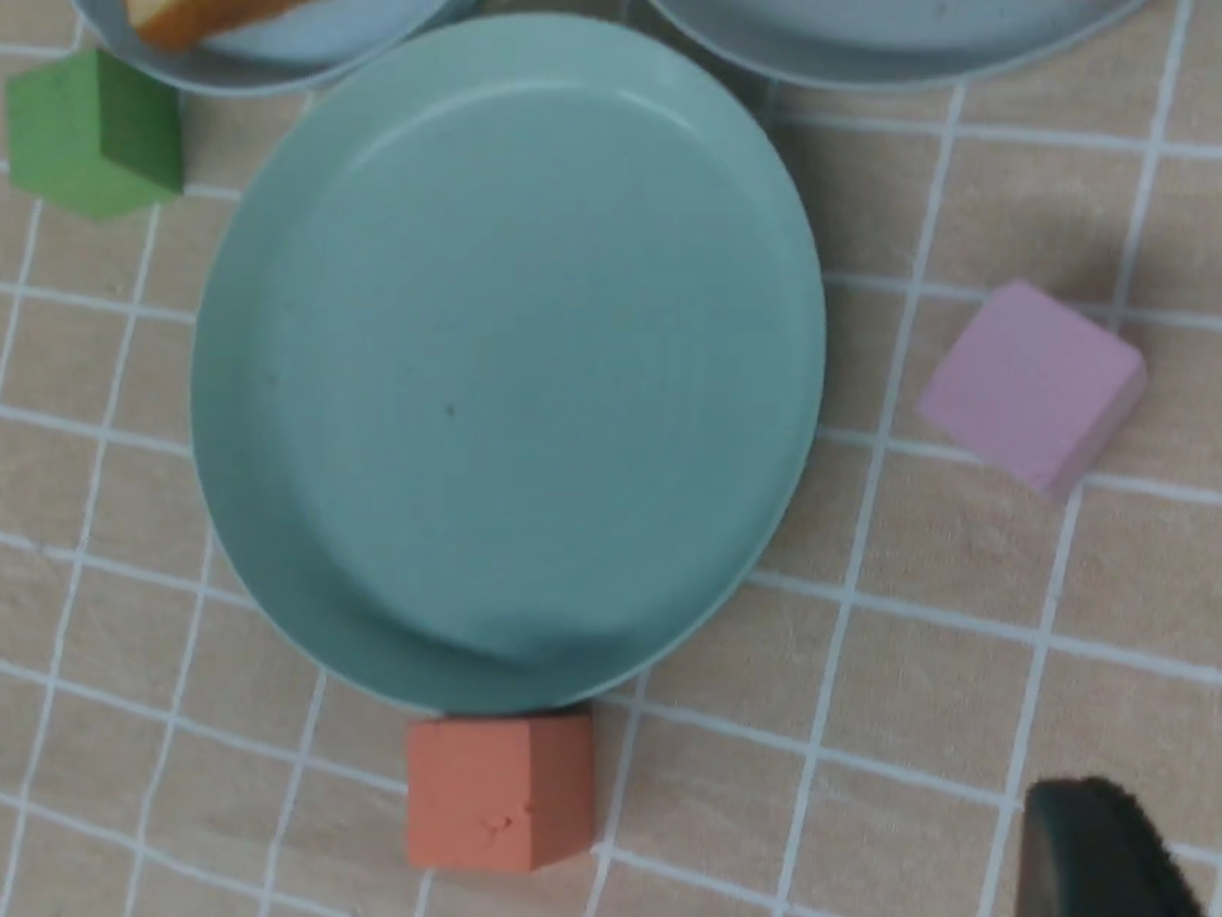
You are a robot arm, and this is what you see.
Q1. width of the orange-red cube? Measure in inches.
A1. About 1.8 in

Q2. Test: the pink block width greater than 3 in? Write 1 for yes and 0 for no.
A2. 0

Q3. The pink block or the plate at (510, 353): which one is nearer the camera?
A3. The pink block

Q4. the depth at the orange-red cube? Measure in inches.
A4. About 12.7 in

